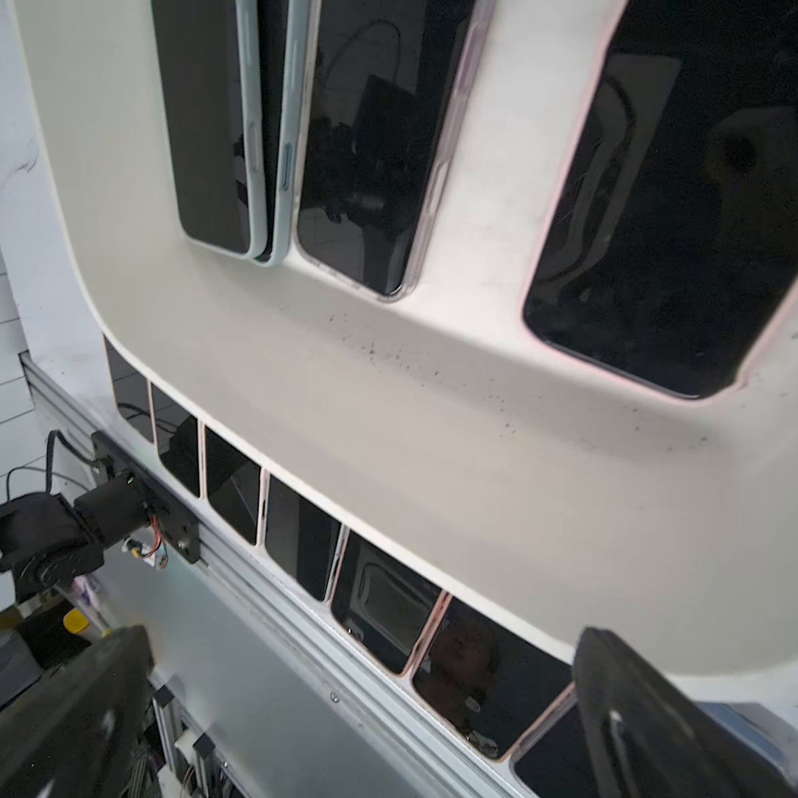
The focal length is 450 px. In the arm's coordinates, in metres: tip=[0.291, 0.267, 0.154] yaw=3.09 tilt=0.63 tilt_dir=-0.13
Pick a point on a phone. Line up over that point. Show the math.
Phone: pixel (399, 54)
Spot straight below the gripper: (549, 414)
Gap right in the picture ≈ -0.075 m
Gap up in the picture ≈ 0.129 m
Picture right, in the arm's axes = (cos(yaw), sin(yaw)) = (cos(3.09), sin(3.09)) = (-0.999, 0.052)
Picture up, in the arm's axes = (-sin(yaw), cos(yaw)) = (-0.052, -0.999)
Move = gap right * picture right + gap up * picture up = -0.075 * (-0.999, 0.052) + 0.129 * (-0.052, -0.999) = (0.068, -0.133) m
New position = tip + move = (0.291, 0.267) + (0.068, -0.133) = (0.359, 0.134) m
Distance to move = sqrt(0.068^2 + (-0.133)^2) = 0.149 m
Lined up before moving (within 0.02 m)? 0.149 >= 0.02, so no
